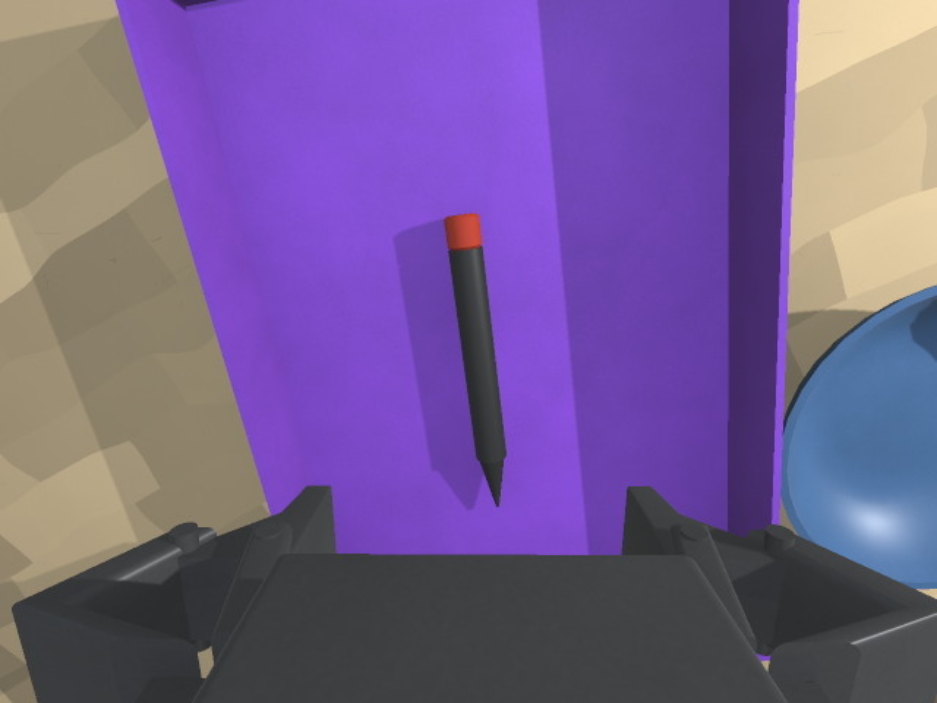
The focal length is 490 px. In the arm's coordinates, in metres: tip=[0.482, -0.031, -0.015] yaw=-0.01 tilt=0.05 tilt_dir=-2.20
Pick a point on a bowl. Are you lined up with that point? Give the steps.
Bowl: pixel (870, 444)
Spot straight below the gripper: (482, 402)
Error right in the image ≈ 0.146 m
Error up in the image ≈ -0.020 m
Image right, in the arm's axes = (cos(yaw), sin(yaw)) = (cos(-0.01), sin(-0.01)) = (1.000, -0.010)
Image up, in the arm's axes = (-sin(yaw), cos(yaw)) = (0.010, 1.000)
Move = error right × image right + error up × image up = 0.146 × (1.000, -0.010) + (-0.020) × (0.010, 1.000) = (0.146, -0.021) m
New position = tip + move = (0.482, -0.031) + (0.146, -0.021) = (0.628, -0.052) m
Length of the move = √(0.146² + (-0.021)²) = 0.148 m
Lined up (within 0.02 m)? 0.148 ≥ 0.02, so no
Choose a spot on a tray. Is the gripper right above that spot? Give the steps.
Tray: pixel (581, 245)
Spot straight below the gripper: (482, 402)
Error right in the image ≈ 0.034 m
Error up in the image ≈ 0.054 m
Image right, in the arm's axes = (cos(yaw), sin(yaw)) = (cos(-0.01), sin(-0.01)) = (1.000, -0.010)
Image up, in the arm's axes = (-sin(yaw), cos(yaw)) = (0.010, 1.000)
Move = error right × image right + error up × image up = 0.034 × (1.000, -0.010) + 0.054 × (0.010, 1.000) = (0.035, 0.054) m
New position = tip + move = (0.482, -0.031) + (0.035, 0.054) = (0.517, 0.023) m
Length of the move = √(0.035² + 0.054²) = 0.064 m
Lined up (within 0.02 m)? 0.064 ≥ 0.02, so no
